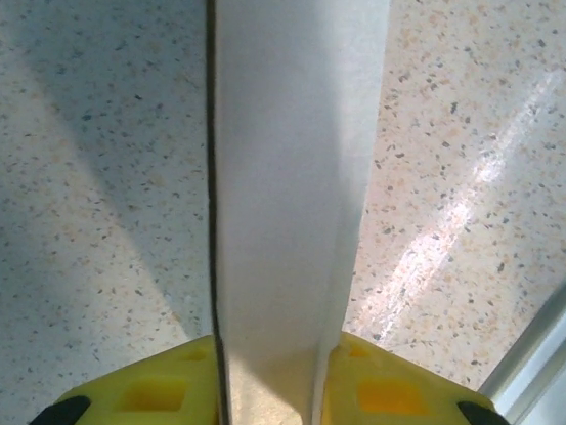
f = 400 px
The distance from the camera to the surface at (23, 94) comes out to 7.9 inches.
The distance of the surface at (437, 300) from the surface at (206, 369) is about 6.7 inches.
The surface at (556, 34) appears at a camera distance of 7.5 inches.
